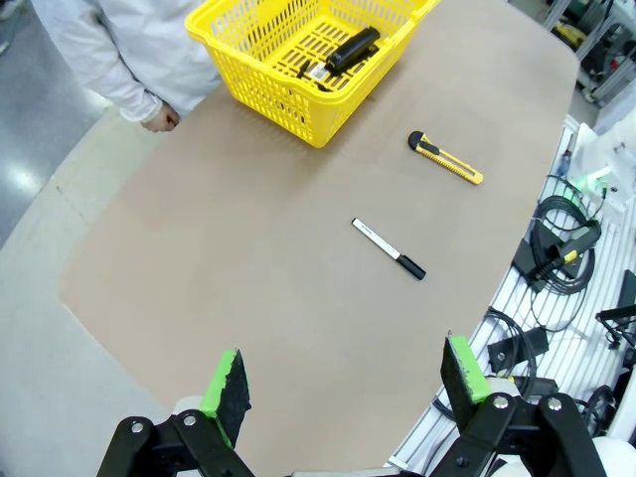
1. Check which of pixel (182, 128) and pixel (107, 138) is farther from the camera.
pixel (107, 138)
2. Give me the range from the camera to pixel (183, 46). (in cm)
60.8
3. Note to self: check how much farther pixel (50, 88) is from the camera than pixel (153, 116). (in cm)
88.9
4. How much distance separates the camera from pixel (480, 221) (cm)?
55.4
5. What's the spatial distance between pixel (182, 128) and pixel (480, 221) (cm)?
52.7
